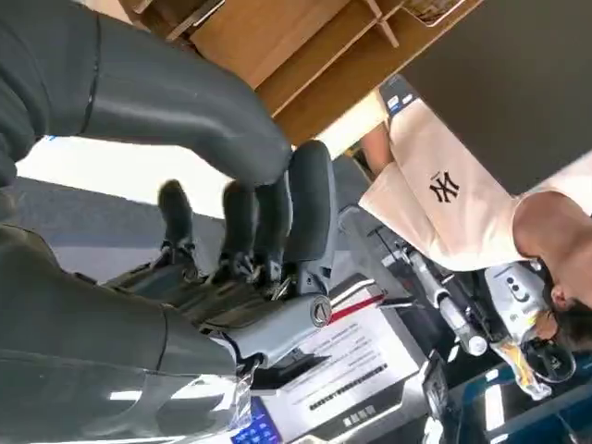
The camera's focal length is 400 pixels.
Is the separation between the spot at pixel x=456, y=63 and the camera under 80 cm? yep
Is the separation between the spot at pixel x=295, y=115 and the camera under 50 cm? yep
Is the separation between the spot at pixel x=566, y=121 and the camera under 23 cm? nope
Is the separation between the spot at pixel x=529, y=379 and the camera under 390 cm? yep
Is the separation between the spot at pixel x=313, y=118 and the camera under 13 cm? nope
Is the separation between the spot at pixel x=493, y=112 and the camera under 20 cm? nope
